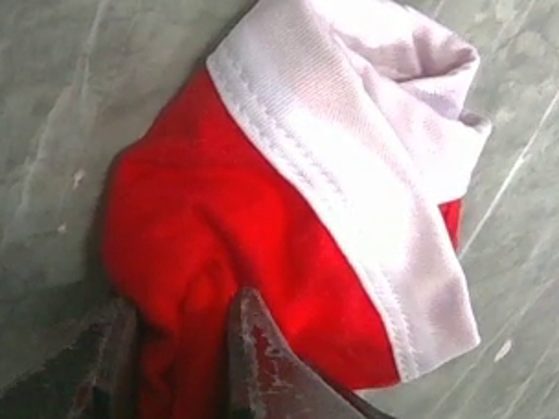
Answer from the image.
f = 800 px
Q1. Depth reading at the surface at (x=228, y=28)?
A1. 14 cm

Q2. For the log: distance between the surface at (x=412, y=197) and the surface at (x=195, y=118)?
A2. 5 cm

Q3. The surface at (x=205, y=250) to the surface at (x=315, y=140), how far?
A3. 3 cm

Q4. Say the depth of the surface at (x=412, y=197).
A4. 16 cm

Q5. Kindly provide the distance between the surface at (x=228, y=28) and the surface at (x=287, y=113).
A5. 2 cm

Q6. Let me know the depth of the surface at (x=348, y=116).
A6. 14 cm

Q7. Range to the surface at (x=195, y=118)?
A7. 13 cm

